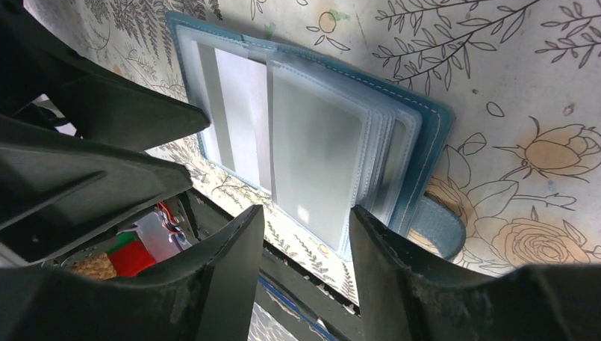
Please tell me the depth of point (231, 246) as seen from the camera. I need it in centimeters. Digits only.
9.4
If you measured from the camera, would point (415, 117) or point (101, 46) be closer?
point (415, 117)
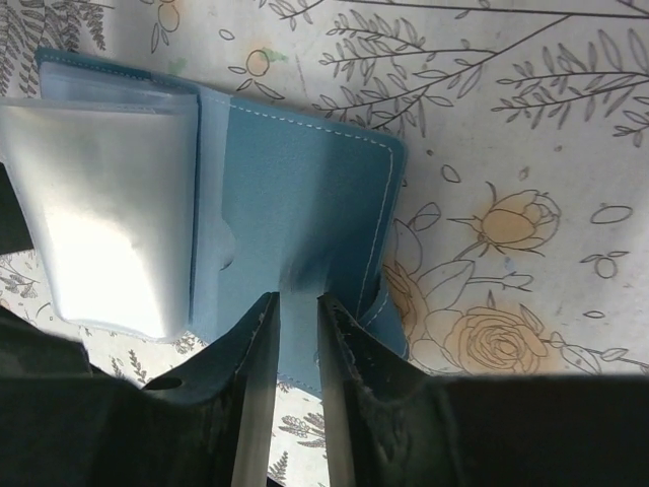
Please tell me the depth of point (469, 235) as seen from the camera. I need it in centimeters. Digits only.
12.8
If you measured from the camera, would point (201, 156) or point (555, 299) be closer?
point (555, 299)
